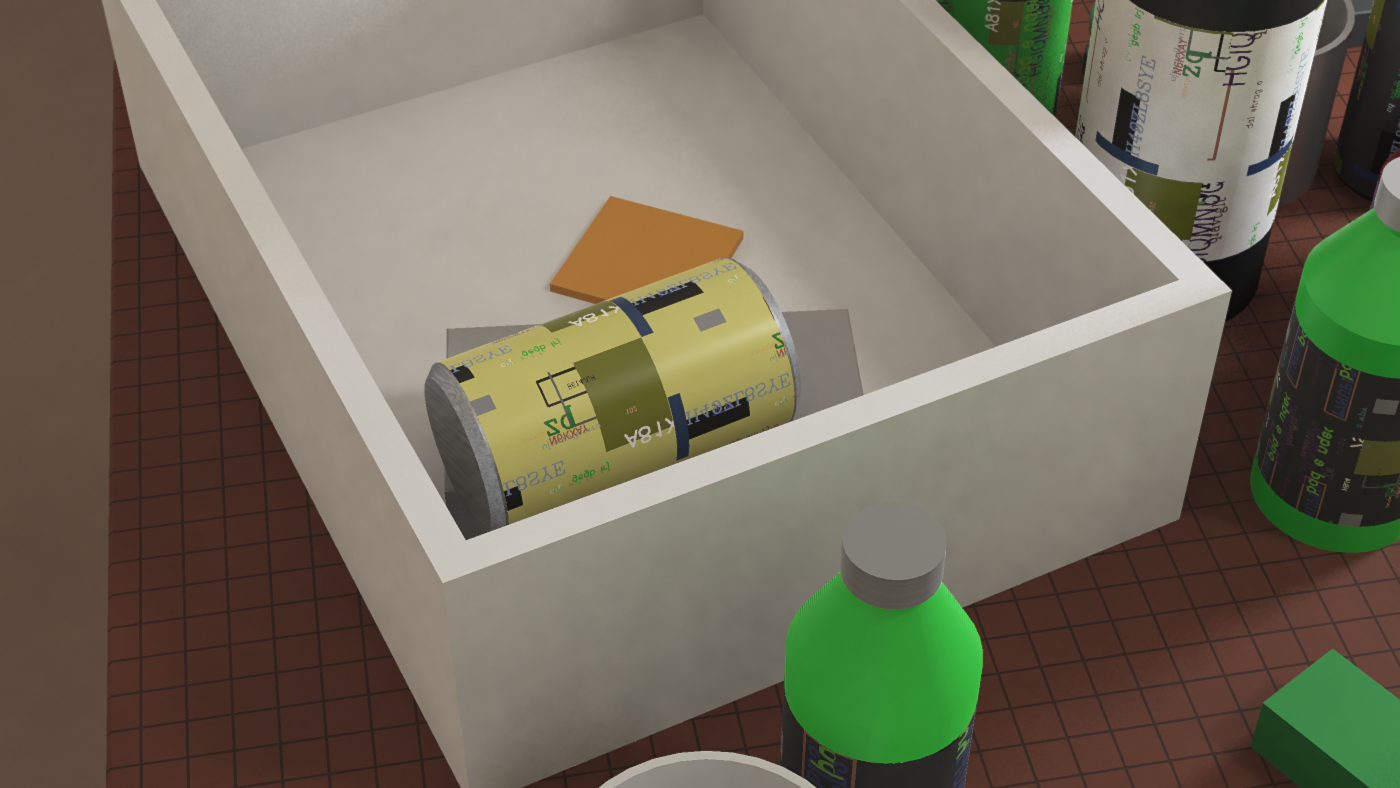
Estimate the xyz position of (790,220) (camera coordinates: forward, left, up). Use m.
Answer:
(0.978, -0.041, 0.078)

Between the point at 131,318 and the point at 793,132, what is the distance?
1.034 feet

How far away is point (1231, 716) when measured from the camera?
78.5 cm

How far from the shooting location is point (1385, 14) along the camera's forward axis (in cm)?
93.3

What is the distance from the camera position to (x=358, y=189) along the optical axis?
3.261 feet

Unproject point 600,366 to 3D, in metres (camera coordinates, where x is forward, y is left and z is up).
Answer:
(0.749, 0.034, 0.009)

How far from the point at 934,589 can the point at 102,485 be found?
1413 millimetres

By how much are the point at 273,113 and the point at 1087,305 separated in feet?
1.31

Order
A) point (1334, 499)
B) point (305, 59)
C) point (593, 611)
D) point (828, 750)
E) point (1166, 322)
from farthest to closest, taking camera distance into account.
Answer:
point (305, 59) → point (1334, 499) → point (1166, 322) → point (593, 611) → point (828, 750)

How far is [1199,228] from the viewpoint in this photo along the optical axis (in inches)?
35.00

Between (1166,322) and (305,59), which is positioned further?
(305,59)

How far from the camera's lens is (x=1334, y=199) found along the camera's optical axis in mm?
994

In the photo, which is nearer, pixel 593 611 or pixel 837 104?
pixel 593 611

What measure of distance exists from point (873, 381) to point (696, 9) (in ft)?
0.90

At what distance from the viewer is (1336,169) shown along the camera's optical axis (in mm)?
1000

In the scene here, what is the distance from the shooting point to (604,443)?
0.75 metres

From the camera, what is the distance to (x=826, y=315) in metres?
0.86
